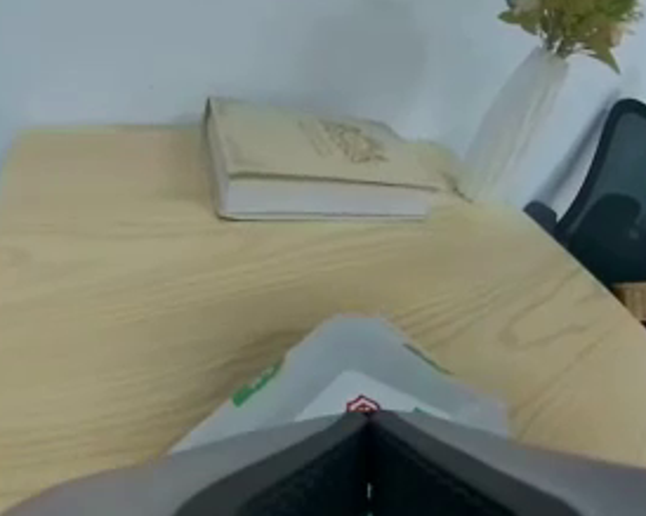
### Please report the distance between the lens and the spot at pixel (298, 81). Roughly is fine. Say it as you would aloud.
Forty centimetres

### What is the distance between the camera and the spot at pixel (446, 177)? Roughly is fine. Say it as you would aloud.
Forty-eight centimetres

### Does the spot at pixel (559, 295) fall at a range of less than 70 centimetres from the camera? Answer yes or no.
Yes

